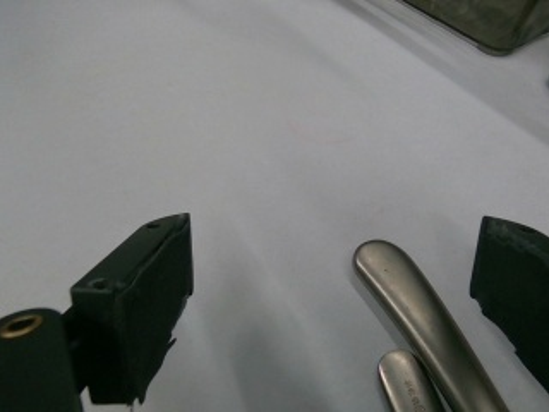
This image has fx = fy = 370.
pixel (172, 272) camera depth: 0.08 metres.
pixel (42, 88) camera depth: 0.20 metres.
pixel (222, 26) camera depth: 0.22 metres.
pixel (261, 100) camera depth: 0.18 metres.
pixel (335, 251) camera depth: 0.13 metres.
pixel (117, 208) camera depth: 0.15 metres.
